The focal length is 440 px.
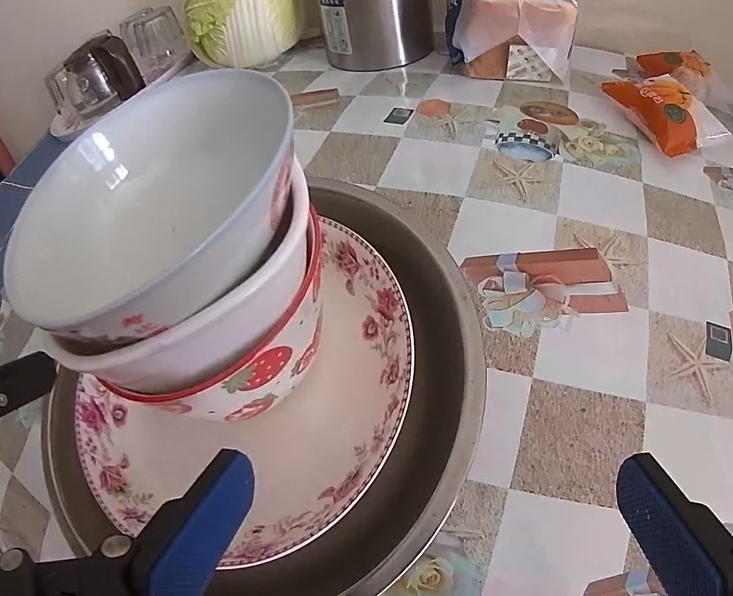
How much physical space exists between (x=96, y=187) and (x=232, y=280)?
92 mm

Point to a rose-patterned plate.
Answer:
(353, 393)

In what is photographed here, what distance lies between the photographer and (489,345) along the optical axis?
23.0 cm

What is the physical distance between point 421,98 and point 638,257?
9.59 inches

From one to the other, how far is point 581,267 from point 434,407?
15.2 centimetres

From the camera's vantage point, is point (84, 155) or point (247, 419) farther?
point (247, 419)

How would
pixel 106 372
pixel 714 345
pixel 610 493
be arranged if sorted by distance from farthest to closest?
pixel 714 345
pixel 610 493
pixel 106 372

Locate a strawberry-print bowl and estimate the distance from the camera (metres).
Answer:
[254,386], 0.154 metres

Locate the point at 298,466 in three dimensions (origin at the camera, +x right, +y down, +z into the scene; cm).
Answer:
(-3.2, 7.4, 18.3)

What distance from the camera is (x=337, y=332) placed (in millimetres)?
213

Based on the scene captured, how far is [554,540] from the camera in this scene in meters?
0.17

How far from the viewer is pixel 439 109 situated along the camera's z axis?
0.36 metres

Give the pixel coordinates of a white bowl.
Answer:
[154,208]

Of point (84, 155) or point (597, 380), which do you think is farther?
point (597, 380)

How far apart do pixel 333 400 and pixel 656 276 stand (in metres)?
0.21

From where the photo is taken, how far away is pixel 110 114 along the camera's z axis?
14.8 cm

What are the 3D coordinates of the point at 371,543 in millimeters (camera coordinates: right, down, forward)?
(-1, 85, 136)

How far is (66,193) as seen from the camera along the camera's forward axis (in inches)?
5.57

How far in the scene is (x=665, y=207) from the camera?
26.4 cm

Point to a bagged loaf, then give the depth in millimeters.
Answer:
[513,16], 308 millimeters

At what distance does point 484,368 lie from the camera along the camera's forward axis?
160mm

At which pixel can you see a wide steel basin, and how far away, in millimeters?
[446,393], 161 millimeters
